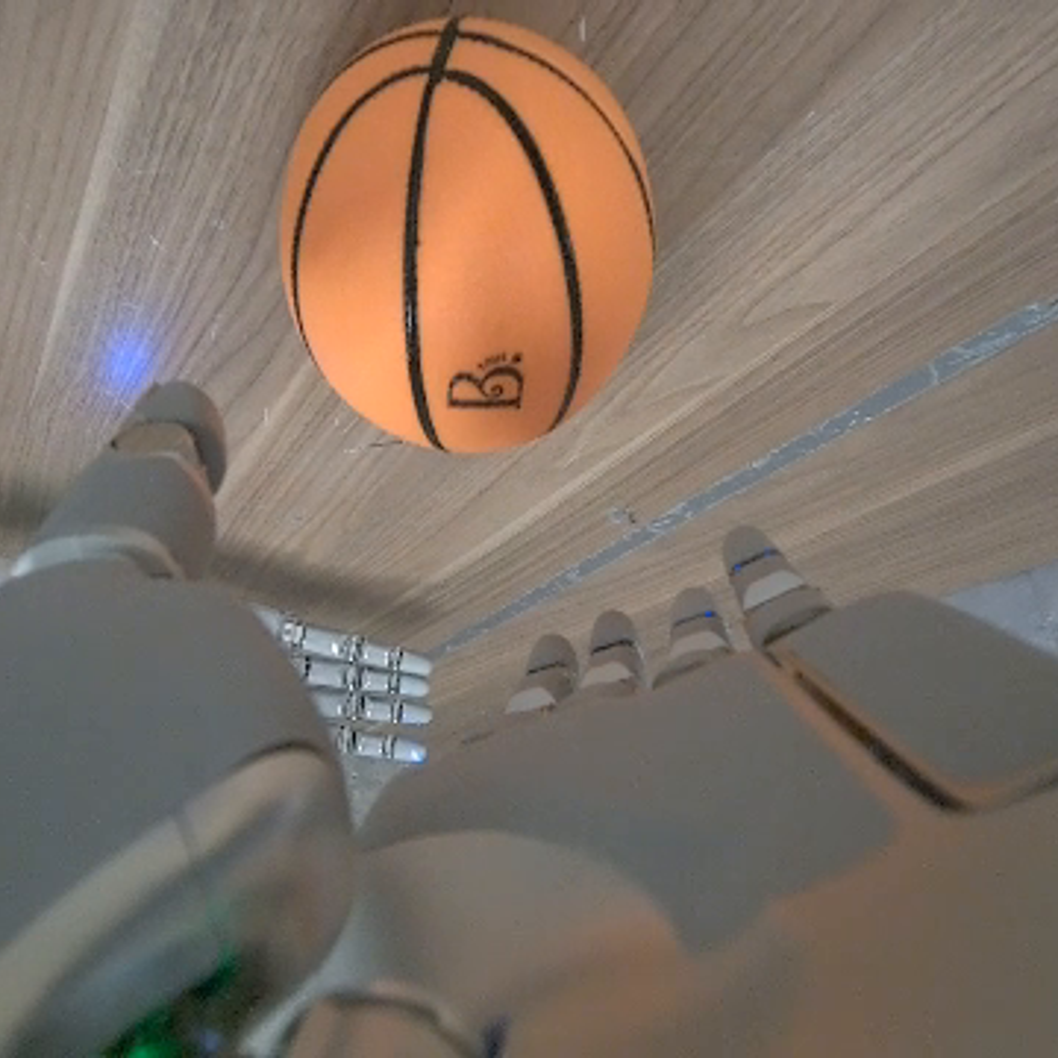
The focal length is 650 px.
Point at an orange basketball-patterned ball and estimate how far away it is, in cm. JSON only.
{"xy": [465, 227], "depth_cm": 15.9}
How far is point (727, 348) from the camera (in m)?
0.319
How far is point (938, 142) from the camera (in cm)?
23.8
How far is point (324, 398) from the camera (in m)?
0.353
